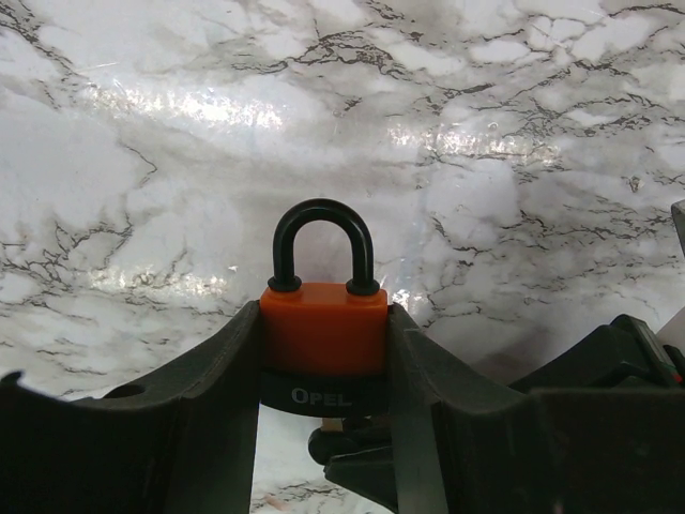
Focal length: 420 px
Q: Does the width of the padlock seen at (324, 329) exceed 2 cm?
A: Yes
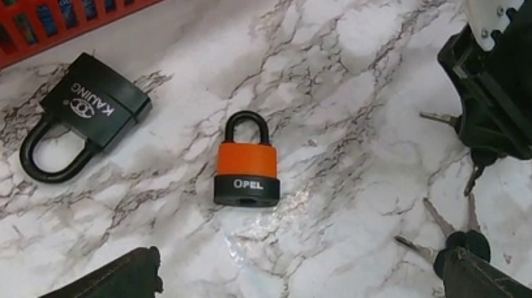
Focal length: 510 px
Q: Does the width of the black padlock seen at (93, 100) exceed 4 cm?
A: Yes
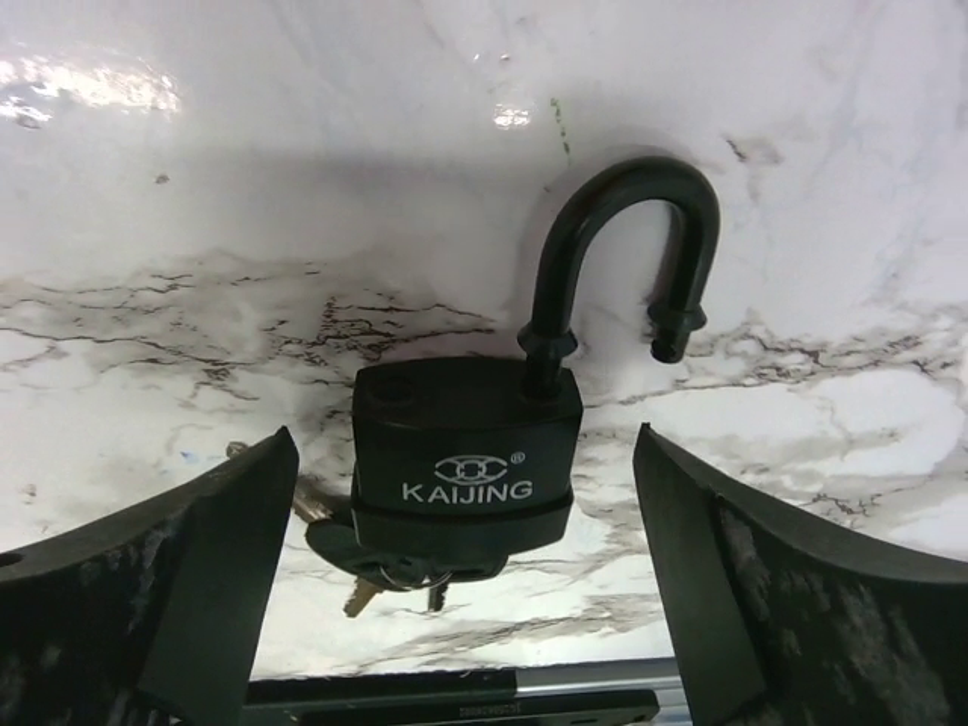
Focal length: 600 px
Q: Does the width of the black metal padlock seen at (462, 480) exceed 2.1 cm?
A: Yes
